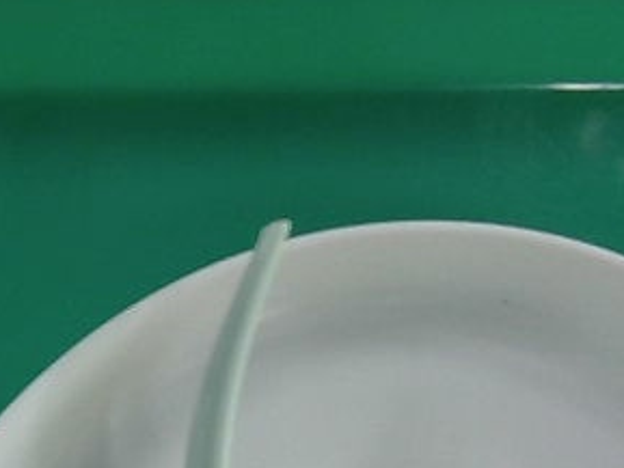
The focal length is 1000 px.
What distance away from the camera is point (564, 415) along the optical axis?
0.578 ft

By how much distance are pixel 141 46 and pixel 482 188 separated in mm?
65

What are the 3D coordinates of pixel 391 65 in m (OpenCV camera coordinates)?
(0.014, -0.029, 0.182)

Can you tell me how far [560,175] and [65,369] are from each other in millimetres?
95

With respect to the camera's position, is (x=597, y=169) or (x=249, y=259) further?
(x=597, y=169)

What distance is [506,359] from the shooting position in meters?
0.174

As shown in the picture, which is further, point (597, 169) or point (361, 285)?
point (597, 169)

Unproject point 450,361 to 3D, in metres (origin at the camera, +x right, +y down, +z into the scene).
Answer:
(0.023, 0.022, 0.173)

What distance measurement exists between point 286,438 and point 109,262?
0.043 metres

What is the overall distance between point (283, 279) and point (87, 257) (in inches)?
1.37

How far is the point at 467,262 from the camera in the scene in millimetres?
164

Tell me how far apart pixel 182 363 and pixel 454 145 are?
64 mm

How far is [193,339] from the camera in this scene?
0.161m

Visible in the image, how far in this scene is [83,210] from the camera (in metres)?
0.171

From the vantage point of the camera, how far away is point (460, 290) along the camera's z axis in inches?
6.59

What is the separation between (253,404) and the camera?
16.6cm

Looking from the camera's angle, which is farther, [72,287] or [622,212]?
[622,212]

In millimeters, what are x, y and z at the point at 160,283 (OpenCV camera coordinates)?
(-26, 8, 171)

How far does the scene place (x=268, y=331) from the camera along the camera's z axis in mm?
165

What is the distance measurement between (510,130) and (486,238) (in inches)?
1.36

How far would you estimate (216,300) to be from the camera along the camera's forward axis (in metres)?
0.161
